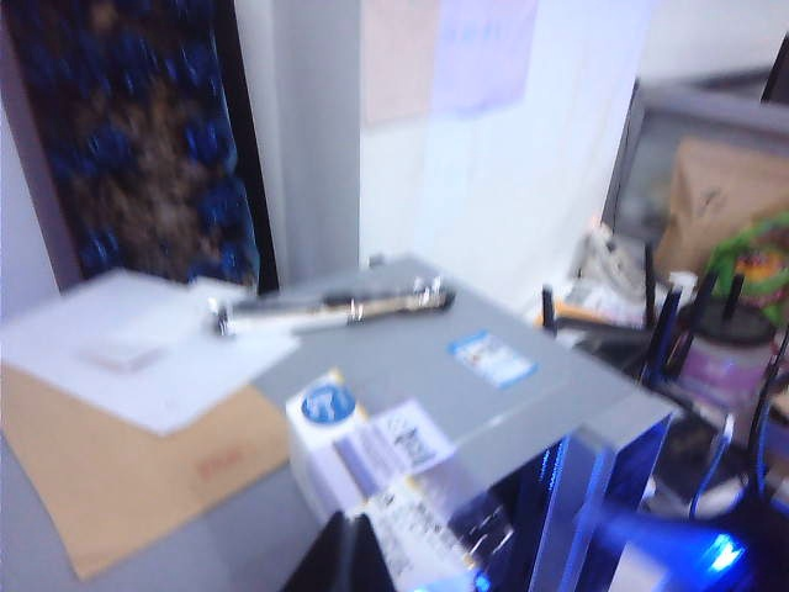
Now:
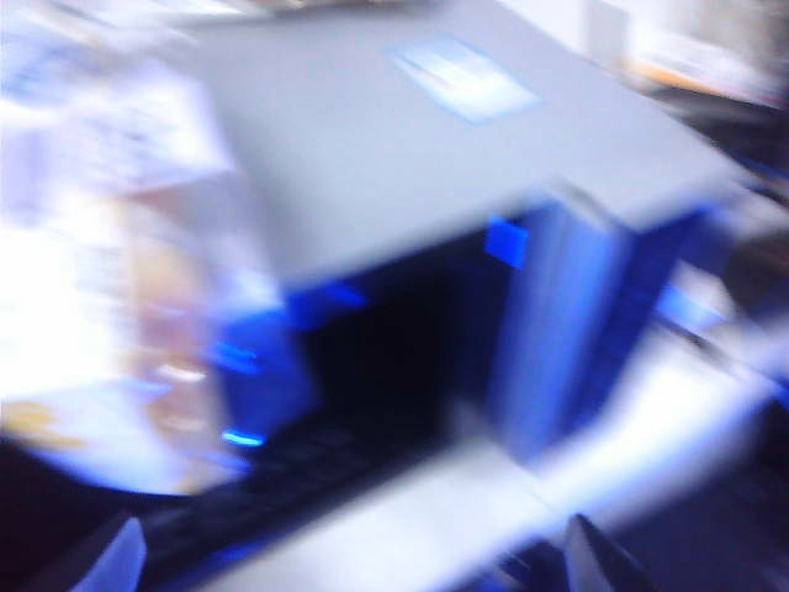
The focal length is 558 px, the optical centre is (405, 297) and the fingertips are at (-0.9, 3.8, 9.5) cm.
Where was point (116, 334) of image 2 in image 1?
[450, 548]
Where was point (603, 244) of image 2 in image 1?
[602, 461]
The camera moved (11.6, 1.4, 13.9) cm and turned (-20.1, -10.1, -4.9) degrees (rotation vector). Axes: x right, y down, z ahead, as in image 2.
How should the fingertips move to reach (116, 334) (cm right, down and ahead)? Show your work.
Same point in image 1: (450, 548)
Lens distortion: small
With the camera's turn undone = (450, 548) rotated by (20.1, 10.1, 4.9) degrees = (531, 347)
Parallax in x = 531 − 116 = 415 px
Pixels from centre = 531 − 405 = 126 px
Depth = (focal length × move right − pixels from centre × move ahead) ÷ parallax = (558 × 11.6 − 126 × 13.9) ÷ 415 = (6472.8 − 1751.4) ÷ 415 = 4721.4 ÷ 415 = 11.4 cm
Right of the camera = (x − centre x) × depth ÷ focal length = (116 − 405) × 11.4 ÷ 558 = -5.9 cm
Down from the camera = (y − centre y) × depth ÷ focal length = (334 − 297) × 11.4 ÷ 558 = 0.8 cm
Offset = (right, down, depth) − fingertips = (-5.9, 0.8, 11.4) − (-0.9, 3.8, 9.5) = (-5.0, -3.0, 1.9) cm
If I closed now, would that point be between the fingertips? no
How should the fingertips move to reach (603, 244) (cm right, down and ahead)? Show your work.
Same point in image 1: (602, 461)
Lens distortion: small
With the camera's turn undone = (602, 461) rotated by (20.1, 10.1, 4.9) degrees = (702, 286)
Parallax in x = 702 − 603 = 99 px
Pixels from centre = 702 − 405 = 297 px
Depth = (focal length × move right − pixels from centre × move ahead) ÷ parallax = (558 × 11.6 − 297 × 13.9) ÷ 99 = (6472.8 − 4128.3) ÷ 99 = 2344.5 ÷ 99 = 23.7 cm
Right of the camera = (x − centre x) × depth ÷ focal length = (603 − 405) × 23.7 ÷ 558 = 8.4 cm
Down from the camera = (y − centre y) × depth ÷ focal length = (244 − 297) × 23.7 ÷ 558 = -2.3 cm
Offset = (right, down, depth) − fingertips = (8.4, -2.3, 23.7) − (-0.9, 3.8, 9.5) = (9.3, -6.1, 14.2) cm
If I closed now, would that point be between the fingertips? no
